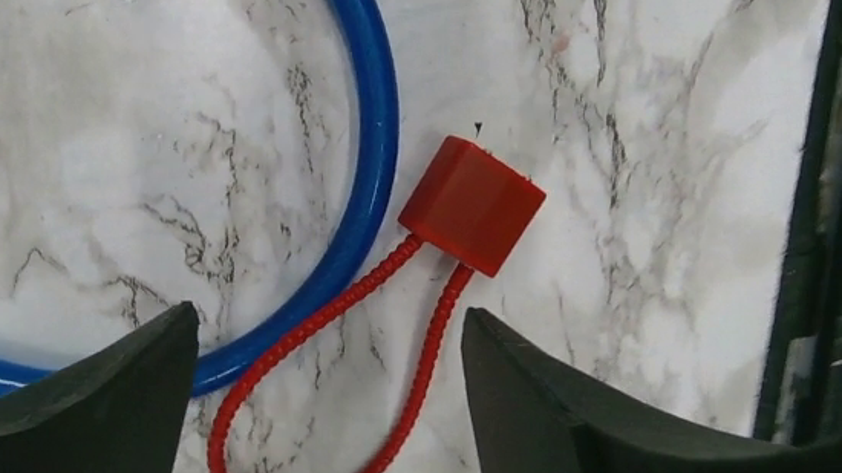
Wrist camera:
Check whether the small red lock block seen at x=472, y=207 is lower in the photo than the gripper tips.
no
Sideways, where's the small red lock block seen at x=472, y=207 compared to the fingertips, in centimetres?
4 centimetres right
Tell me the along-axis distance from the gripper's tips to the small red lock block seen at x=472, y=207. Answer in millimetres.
approximately 39 millimetres
